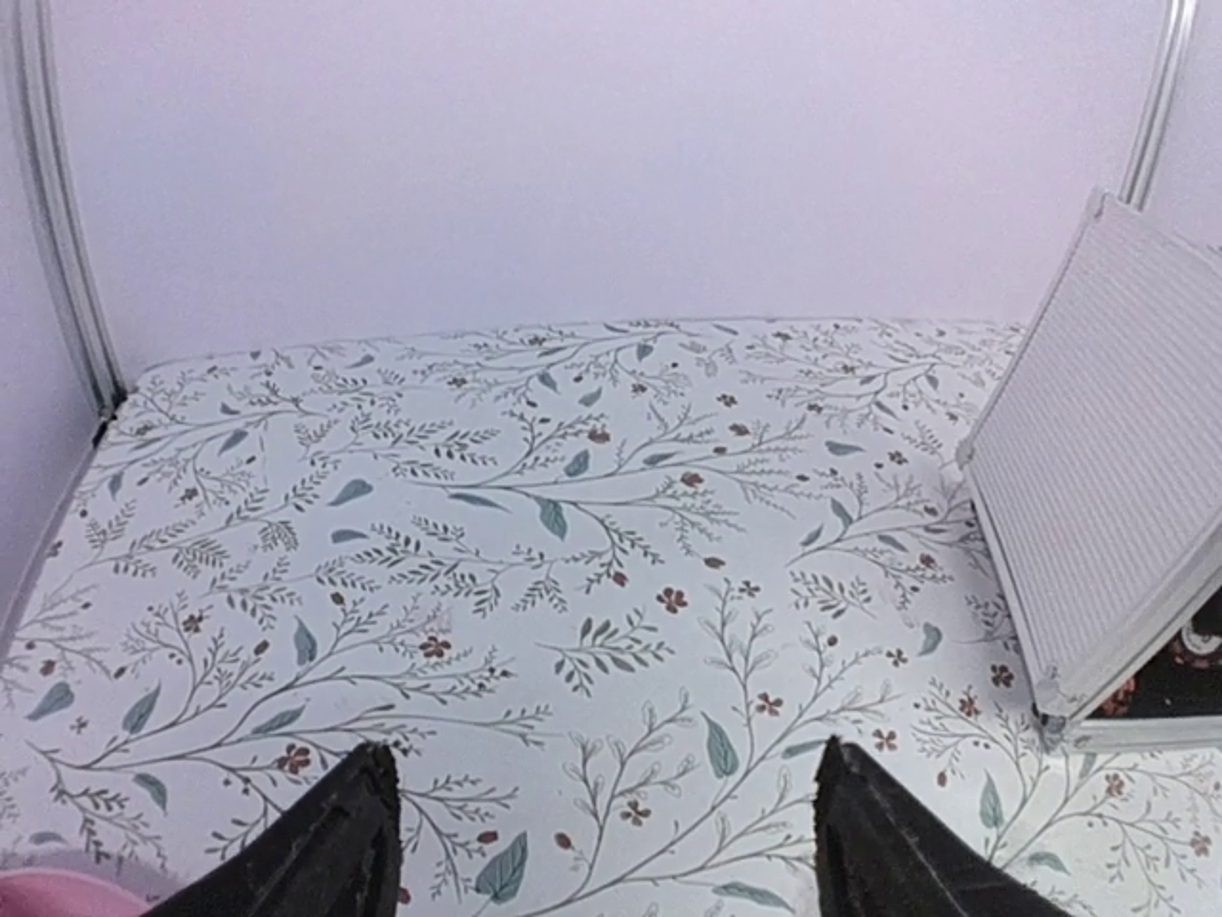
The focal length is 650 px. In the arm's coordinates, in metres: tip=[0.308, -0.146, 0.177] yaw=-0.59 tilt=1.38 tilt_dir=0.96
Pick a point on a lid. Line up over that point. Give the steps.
Lid: at (1093, 449)
Going straight down, the gripper lands: below the image
Error right in the image ≈ 0.246 m
Error up in the image ≈ 0.165 m
Image right, in the arm's axes = (cos(yaw), sin(yaw)) = (cos(-0.59), sin(-0.59)) = (0.831, -0.556)
Image up, in the arm's axes = (-sin(yaw), cos(yaw)) = (0.556, 0.831)
Move = error right · image right + error up · image up = 0.246 · (0.831, -0.556) + 0.165 · (0.556, 0.831) = (0.296, 0.000) m
Target = tip + move = (0.308, -0.146) + (0.296, 0.000) = (0.604, -0.146) m
Distance to move = √(0.296² + 0.000²) = 0.296 m
Lined up to begin with (within 0.02 m)? 0.296 ≥ 0.02, so no
